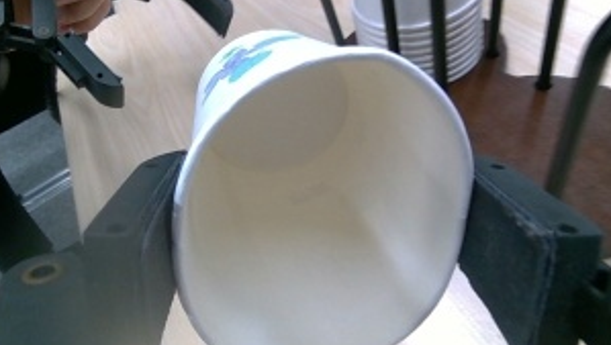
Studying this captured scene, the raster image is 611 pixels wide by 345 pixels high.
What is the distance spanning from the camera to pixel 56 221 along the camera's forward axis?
1.25 metres

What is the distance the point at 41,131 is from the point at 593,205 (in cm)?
174.0

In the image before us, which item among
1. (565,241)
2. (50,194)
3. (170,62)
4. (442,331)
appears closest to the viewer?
(565,241)

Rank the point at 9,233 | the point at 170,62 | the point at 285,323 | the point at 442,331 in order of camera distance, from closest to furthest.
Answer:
the point at 285,323 < the point at 442,331 < the point at 170,62 < the point at 9,233

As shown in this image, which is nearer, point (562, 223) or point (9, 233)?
point (562, 223)

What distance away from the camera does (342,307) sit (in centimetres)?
10.0

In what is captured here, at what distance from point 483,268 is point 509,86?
188 millimetres

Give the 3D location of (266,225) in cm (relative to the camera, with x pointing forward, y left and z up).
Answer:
(12.7, 1.1, -1.5)

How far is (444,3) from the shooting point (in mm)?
174

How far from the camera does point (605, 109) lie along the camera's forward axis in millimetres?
224

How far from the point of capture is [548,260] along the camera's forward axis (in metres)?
0.07

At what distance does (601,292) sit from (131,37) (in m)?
0.44

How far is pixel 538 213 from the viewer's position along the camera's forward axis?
76 millimetres

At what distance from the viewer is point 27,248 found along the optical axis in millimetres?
496

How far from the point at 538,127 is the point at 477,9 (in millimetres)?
69

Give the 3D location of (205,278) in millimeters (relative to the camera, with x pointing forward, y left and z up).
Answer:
(89, 20, -21)

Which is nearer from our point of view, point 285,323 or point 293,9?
point 285,323

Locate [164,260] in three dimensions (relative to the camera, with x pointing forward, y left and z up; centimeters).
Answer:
(7.6, 2.5, -1.5)

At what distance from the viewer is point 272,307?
0.10m

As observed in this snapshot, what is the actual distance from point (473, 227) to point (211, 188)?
6.9 cm

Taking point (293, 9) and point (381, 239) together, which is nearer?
point (381, 239)

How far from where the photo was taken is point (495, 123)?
0.774 ft

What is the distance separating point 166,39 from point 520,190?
0.38 meters
